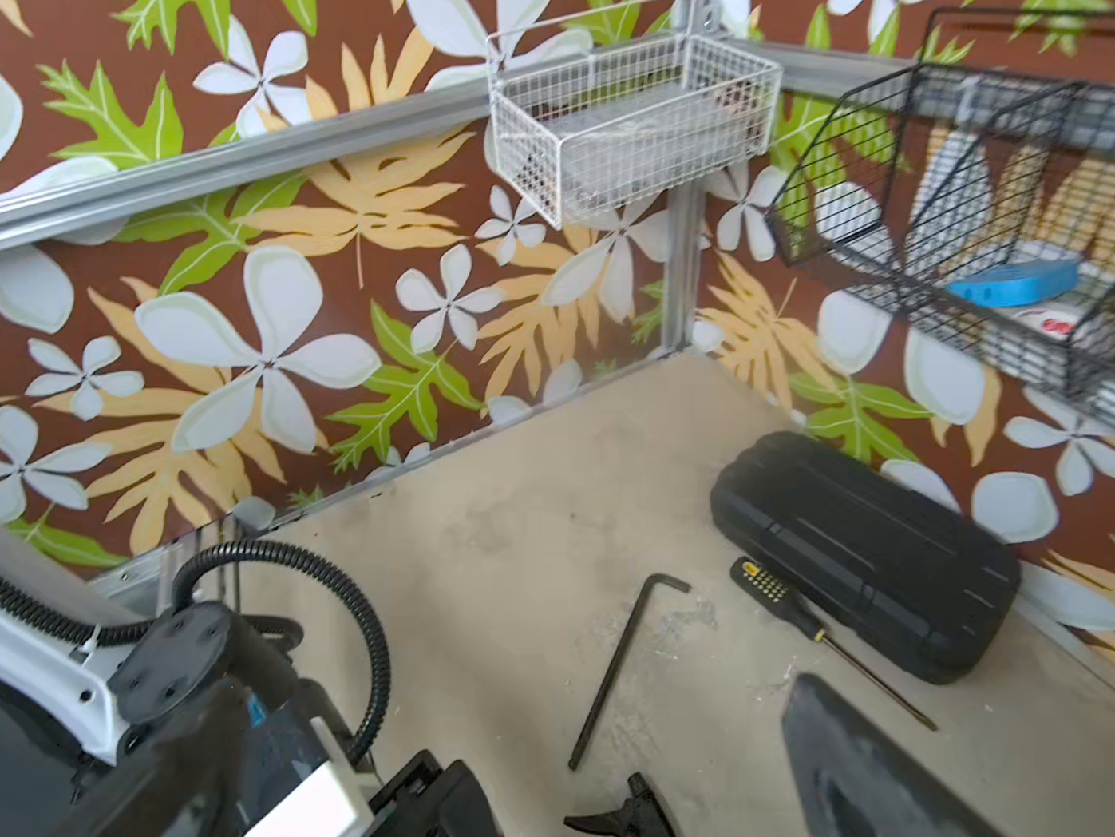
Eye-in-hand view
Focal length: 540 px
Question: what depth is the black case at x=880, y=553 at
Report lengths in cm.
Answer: Roughly 49.2 centimeters from the viewpoint.

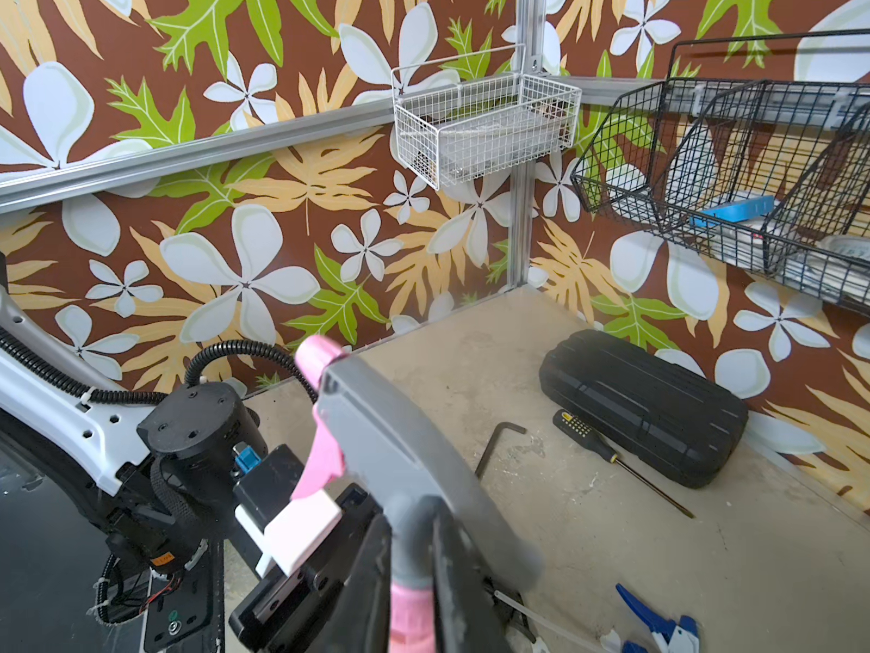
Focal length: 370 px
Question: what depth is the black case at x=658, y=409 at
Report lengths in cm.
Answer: Roughly 49.1 centimeters from the viewpoint.

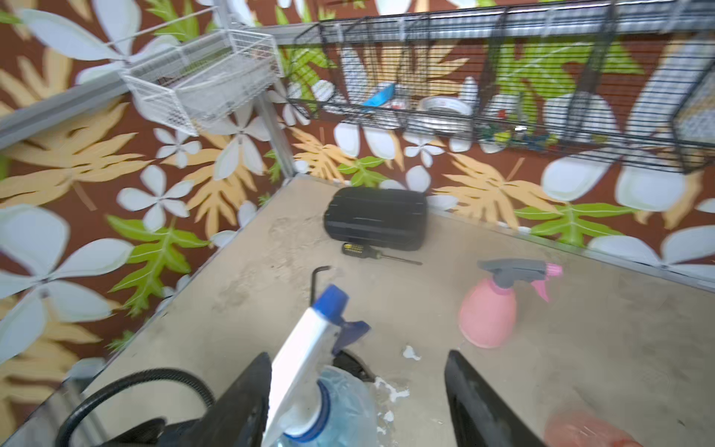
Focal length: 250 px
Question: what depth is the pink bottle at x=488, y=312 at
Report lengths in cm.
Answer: Roughly 38.5 centimeters from the viewpoint.

